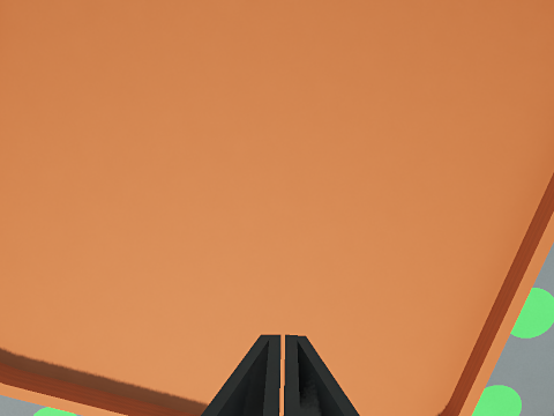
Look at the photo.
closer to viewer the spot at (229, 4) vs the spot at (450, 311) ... The spot at (229, 4)
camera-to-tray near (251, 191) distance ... 20.1 cm
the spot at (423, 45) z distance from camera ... 18.9 cm
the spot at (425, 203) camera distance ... 20.4 cm
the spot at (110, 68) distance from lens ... 18.9 cm
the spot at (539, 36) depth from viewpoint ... 18.8 cm
